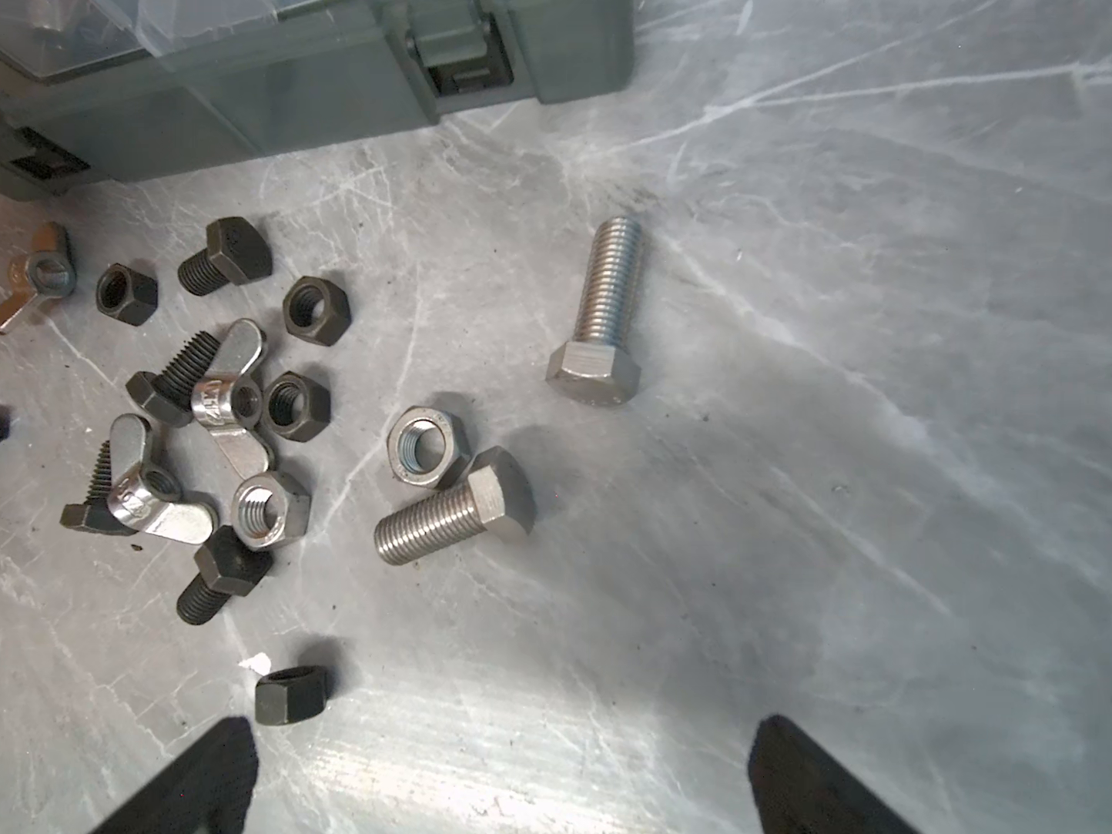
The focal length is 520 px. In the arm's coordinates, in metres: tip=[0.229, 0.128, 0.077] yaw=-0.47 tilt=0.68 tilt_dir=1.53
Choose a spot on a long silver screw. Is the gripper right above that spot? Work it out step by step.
Long silver screw: at (592, 367)
Spot straight below the gripper: (564, 657)
Offset right in the picture ≈ 0.014 m
Offset up in the picture ≈ 0.077 m
Picture right, in the arm's axes = (cos(yaw), sin(yaw)) = (cos(-0.47), sin(-0.47)) = (0.892, -0.453)
Picture up, in the arm's axes = (-sin(yaw), cos(yaw)) = (0.453, 0.892)
Move = offset right × picture right + offset up × picture up = 0.014 × (0.892, -0.453) + 0.077 × (0.453, 0.892) = (0.047, 0.062) m
New position = tip + move = (0.229, 0.128) + (0.047, 0.062) = (0.276, 0.190) m
Length of the move = √(0.047² + 0.062²) = 0.078 m
Lined up (within 0.02 m)? 0.078 ≥ 0.02, so no
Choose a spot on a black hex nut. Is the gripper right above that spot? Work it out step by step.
Black hex nut: at (125, 290)
Spot straight below the gripper: (564, 657)
Offset right in the picture ≈ -0.190 m
Offset up in the picture ≈ 0.133 m
Picture right, in the arm's axes = (cos(yaw), sin(yaw)) = (cos(-0.47), sin(-0.47)) = (0.892, -0.453)
Picture up, in the arm's axes = (-sin(yaw), cos(yaw)) = (0.453, 0.892)
Move = offset right × picture right + offset up × picture up = -0.190 × (0.892, -0.453) + 0.133 × (0.453, 0.892) = (-0.109, 0.205) m
New position = tip + move = (0.229, 0.128) + (-0.109, 0.205) = (0.120, 0.333) m
Length of the move = √((-0.109)² + 0.205²) = 0.232 m
Lined up (within 0.02 m)? 0.232 ≥ 0.02, so no
